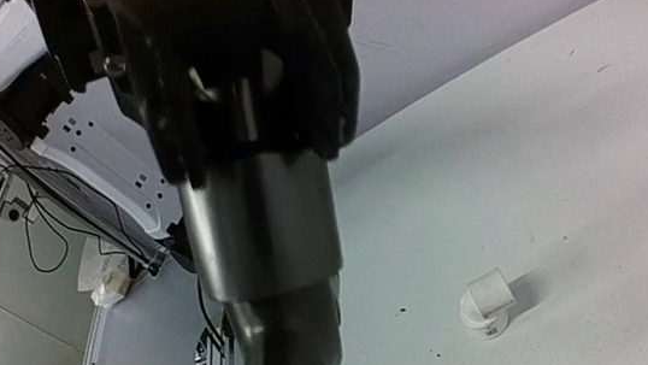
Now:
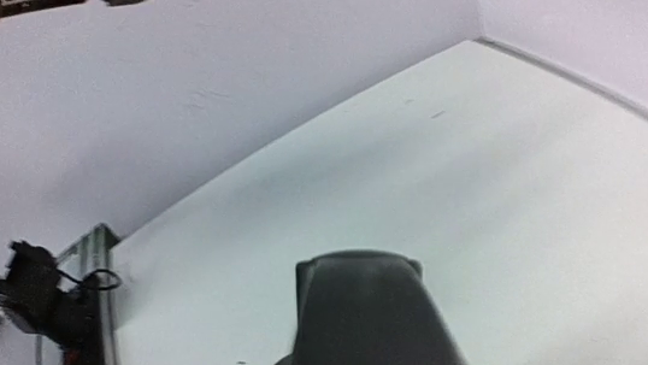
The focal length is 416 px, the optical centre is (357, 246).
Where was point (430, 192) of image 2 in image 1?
[594, 152]
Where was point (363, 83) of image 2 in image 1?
[523, 31]
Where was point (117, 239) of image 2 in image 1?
hidden
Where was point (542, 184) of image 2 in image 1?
out of view
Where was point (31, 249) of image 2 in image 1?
moved
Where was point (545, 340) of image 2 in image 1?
out of view
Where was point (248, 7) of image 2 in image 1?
out of view
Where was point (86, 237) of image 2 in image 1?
hidden
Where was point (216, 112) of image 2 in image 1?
[377, 62]
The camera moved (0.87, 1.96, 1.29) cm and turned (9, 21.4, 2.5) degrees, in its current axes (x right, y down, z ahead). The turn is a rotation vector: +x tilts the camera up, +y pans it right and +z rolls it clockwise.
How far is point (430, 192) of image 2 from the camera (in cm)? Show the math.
Same point in image 1: (594, 152)
Lens distortion: too large to triangulate
Depth: about 45.9 cm
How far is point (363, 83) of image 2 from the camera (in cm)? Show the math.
Same point in image 1: (523, 31)
Lens distortion: too large to triangulate
Depth: about 64.7 cm
